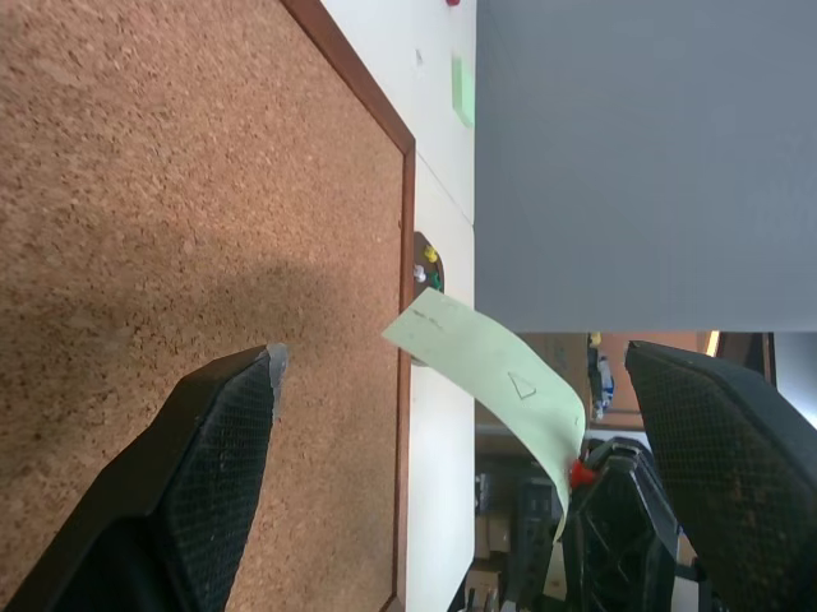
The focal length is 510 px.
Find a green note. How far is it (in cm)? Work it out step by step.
Location: (492, 370)
Opposite edges: (421, 292), (568, 472)
Size in the image = √((568 − 421)² + (472 − 292)²) = 232 px
Real size ≈ 6.6 cm
Depth = focal length × real size / size in the image = 510 × 6.6 / 232 = 14.5 cm
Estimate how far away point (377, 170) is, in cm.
26.7
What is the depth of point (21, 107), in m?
0.09
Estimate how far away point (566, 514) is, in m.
0.13
